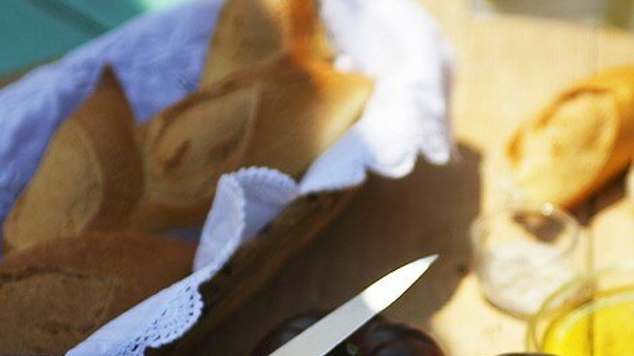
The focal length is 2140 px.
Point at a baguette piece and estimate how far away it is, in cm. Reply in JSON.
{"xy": [244, 133], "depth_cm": 85.6}
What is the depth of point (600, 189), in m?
0.93
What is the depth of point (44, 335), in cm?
78.1
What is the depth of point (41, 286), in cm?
78.4
